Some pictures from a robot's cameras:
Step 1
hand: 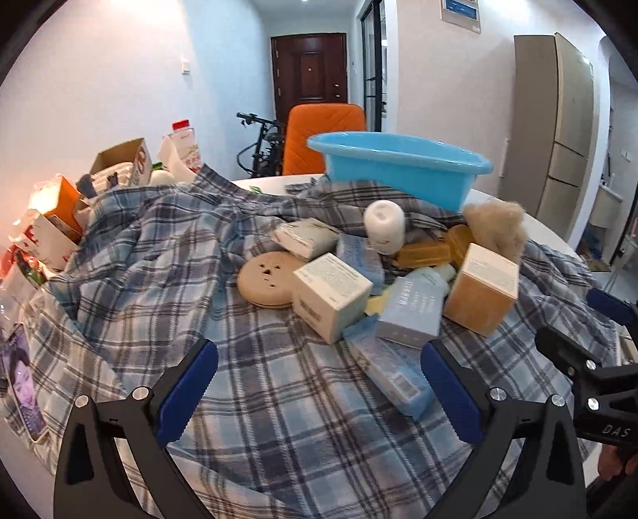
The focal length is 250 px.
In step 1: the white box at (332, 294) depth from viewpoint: 18.3 cm
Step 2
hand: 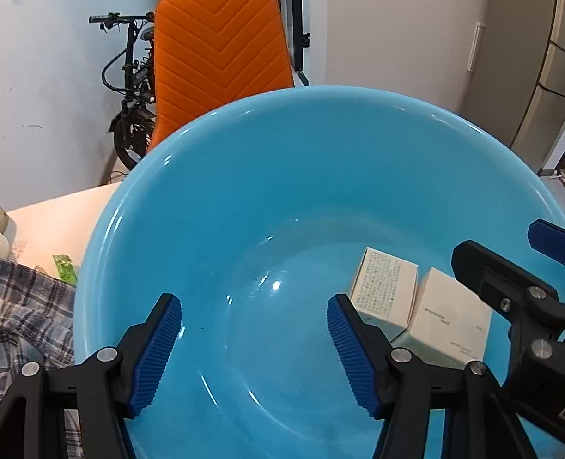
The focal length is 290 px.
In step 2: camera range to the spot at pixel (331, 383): 18.4 cm
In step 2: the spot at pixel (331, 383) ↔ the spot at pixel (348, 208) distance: 15.4 cm
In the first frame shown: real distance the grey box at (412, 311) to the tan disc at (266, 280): 14.6 cm
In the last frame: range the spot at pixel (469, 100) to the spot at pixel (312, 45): 101.4 cm
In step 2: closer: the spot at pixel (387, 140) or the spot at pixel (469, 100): the spot at pixel (387, 140)
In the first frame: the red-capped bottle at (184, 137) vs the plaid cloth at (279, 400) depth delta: 26.1 cm
